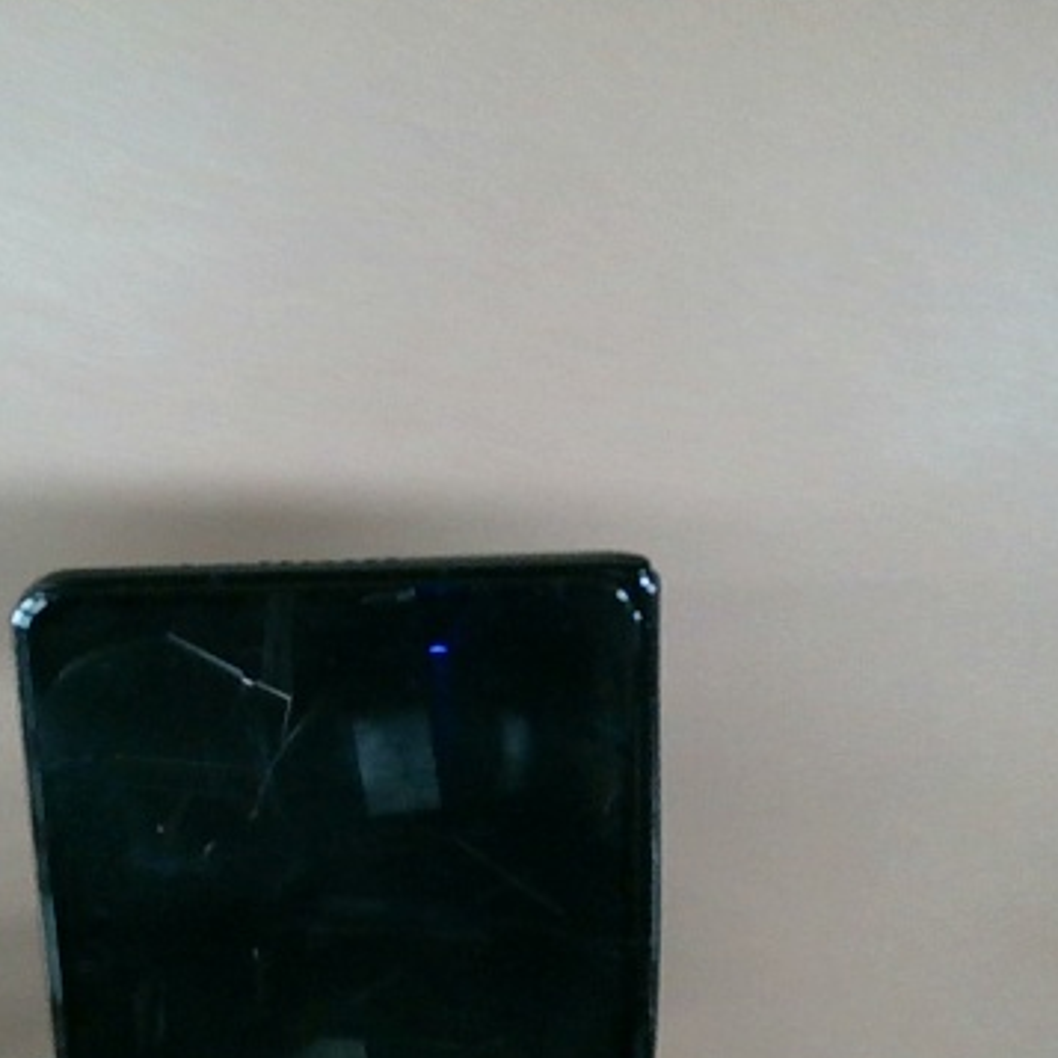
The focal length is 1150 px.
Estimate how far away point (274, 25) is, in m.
0.20
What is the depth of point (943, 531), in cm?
26.0
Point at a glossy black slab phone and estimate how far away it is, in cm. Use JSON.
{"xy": [342, 798], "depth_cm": 12.7}
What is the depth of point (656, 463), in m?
0.24
